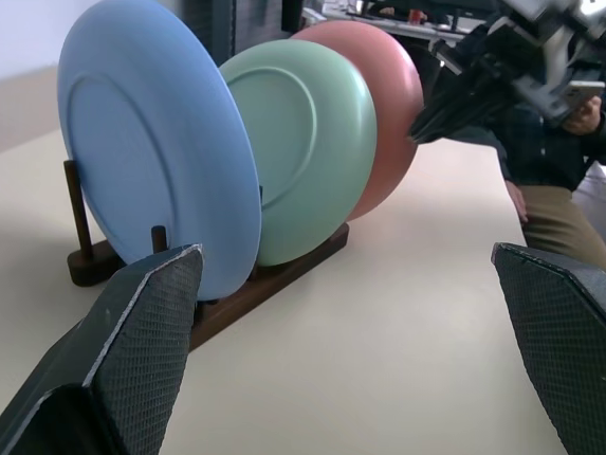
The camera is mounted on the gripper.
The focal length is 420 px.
Input: camera to the seated person at (564,147) distance pls
(Unit: metres) Round it.
Output: About 0.93m.
Input: What's the distance from my viewpoint to the surface at (79,224), in metres? Round it.
Output: About 0.28m.
Input: Tell me how far into the scene the surface at (530,274) sits, measured from the camera. (Unit: metres) Round it.
Output: About 0.08m.
Input: distance from camera to the surface at (205,345), in metres? Round it.
Output: About 0.28m.
Input: Check which of the surface at (162,402) and the surface at (477,156) is farther from the camera.
Output: The surface at (477,156).
Input: please estimate depth for the surface at (351,324)
(Unit: metres) Round it.
Output: About 0.30m.
Input: How far is the surface at (140,91) from where the picture was taken, in metres? Round it.
Output: About 0.18m.
